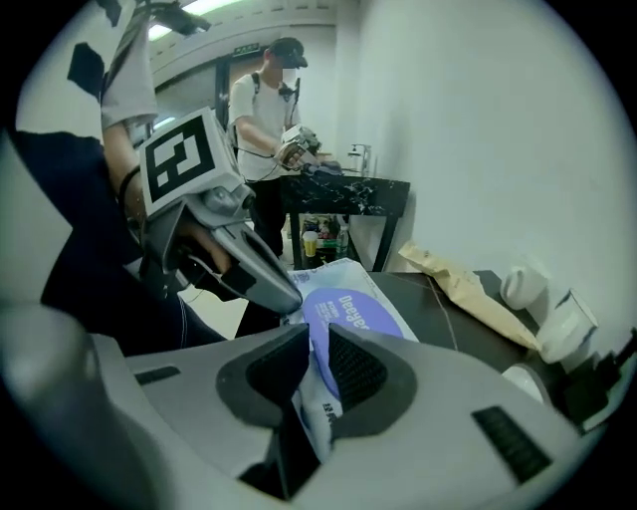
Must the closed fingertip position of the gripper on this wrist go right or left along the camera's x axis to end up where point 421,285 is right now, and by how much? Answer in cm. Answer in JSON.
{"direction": "right", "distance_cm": 16.1}

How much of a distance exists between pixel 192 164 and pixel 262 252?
107 mm

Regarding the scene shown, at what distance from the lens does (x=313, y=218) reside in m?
1.395

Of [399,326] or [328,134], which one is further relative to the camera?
[328,134]

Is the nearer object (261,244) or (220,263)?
(220,263)

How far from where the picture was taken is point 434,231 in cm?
42.9

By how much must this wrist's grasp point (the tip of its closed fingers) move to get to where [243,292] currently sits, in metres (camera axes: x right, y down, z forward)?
(-0.056, -0.020, 0.008)

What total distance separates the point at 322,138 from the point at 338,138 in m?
0.166

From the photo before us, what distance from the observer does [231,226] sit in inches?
4.65

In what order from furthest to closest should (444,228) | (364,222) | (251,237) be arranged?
(364,222)
(444,228)
(251,237)

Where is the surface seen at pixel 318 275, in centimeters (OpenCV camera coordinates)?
(0.0, 2.8, 18.3)

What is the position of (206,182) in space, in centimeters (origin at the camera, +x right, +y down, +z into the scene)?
(-7.0, -4.3, 7.6)

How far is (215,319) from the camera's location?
0.915 m

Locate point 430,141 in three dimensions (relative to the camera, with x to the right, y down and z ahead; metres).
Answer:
(0.388, -0.386, 0.381)

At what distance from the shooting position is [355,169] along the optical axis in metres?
0.986

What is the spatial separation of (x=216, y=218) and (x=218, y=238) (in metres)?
0.017

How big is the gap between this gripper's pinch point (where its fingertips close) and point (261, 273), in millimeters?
54

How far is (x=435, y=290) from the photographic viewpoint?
7.44 inches

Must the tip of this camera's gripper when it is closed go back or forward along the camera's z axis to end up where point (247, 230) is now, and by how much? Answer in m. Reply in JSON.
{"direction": "forward", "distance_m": 0.044}

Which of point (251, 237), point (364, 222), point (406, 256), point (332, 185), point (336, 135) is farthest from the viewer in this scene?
point (336, 135)

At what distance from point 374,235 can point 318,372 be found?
0.857 meters

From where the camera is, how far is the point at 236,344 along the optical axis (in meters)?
0.066

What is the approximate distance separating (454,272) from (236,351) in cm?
27.3

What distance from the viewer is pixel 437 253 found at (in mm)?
415

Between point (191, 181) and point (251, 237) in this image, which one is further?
point (251, 237)

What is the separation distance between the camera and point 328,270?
0.186 metres

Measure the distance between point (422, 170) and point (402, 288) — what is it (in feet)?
1.682
